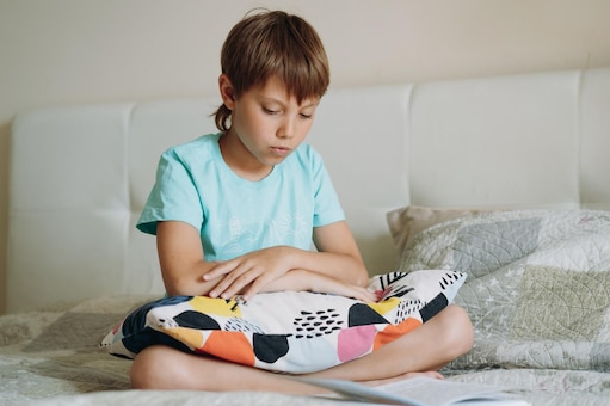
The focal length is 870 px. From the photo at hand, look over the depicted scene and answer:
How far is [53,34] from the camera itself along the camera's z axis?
2.62 meters

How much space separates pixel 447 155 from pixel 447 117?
0.09 meters

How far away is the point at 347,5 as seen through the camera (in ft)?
7.43

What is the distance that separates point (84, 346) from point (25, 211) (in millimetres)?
786

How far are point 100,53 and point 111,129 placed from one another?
0.32 metres

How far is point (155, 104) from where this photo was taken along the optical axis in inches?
92.0

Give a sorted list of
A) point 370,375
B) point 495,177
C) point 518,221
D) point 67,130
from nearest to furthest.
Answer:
point 370,375 → point 518,221 → point 495,177 → point 67,130

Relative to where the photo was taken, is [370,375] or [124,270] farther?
[124,270]

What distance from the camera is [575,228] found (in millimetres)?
1590

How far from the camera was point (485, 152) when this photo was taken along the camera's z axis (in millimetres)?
1985

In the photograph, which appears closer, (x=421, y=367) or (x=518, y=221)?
(x=421, y=367)

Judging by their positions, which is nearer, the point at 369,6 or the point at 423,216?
the point at 423,216

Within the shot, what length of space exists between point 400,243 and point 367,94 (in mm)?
437

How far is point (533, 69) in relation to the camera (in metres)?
2.09

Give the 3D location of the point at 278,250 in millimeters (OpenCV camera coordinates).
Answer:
(-41, 74, 1358)

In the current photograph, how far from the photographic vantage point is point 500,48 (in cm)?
212

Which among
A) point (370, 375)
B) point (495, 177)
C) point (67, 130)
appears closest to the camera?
point (370, 375)

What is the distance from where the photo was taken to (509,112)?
1.97m

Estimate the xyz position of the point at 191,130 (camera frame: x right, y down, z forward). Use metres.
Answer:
(-0.30, -0.19, 2.27)

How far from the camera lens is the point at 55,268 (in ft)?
7.88

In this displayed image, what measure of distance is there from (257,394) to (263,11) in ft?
5.21

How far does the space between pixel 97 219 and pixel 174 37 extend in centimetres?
56

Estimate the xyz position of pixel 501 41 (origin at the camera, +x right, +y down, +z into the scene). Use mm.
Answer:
(475, -390, 2115)
